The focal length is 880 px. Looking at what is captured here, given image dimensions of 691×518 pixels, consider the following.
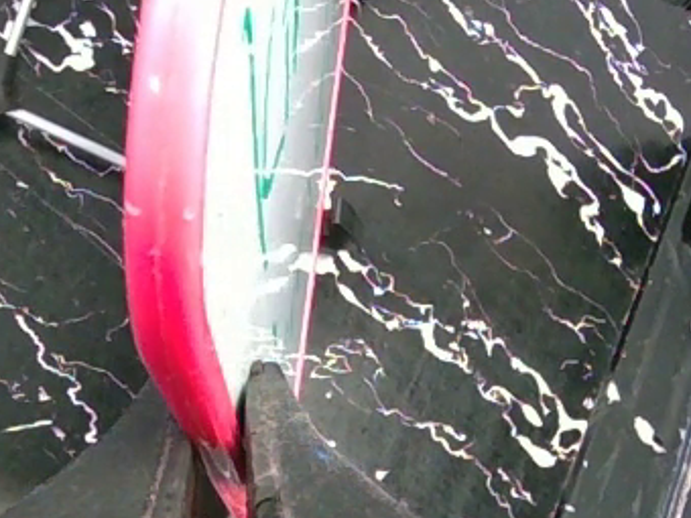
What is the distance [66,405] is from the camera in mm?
323

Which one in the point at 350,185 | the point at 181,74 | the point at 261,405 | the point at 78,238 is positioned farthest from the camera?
the point at 350,185

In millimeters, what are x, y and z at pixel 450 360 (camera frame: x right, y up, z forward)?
(49, -49, 436)

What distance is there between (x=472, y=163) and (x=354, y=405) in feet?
0.507

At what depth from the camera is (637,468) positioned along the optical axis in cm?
49.6

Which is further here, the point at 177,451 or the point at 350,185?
the point at 350,185

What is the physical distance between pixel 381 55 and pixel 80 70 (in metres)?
0.165

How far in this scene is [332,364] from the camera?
397 millimetres

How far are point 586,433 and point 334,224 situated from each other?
0.182m

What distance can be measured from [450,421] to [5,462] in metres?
0.210

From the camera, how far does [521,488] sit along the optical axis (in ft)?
1.449

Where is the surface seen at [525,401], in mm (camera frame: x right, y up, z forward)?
(89, -72, 457)

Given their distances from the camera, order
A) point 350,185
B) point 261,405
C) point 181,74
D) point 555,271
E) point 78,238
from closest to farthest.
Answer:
point 181,74 → point 261,405 → point 78,238 → point 350,185 → point 555,271

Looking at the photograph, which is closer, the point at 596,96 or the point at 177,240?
the point at 177,240

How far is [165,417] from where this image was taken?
0.107m

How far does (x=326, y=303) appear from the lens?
40.3 cm

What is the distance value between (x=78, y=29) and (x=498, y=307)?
0.813 feet

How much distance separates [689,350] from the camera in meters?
0.544

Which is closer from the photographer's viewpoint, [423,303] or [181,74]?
[181,74]

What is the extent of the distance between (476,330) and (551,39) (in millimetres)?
199

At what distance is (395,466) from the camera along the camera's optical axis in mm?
403

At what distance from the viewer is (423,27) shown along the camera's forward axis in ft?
1.590

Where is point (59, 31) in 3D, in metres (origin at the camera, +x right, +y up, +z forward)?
(-0.121, 0.096, 0.361)
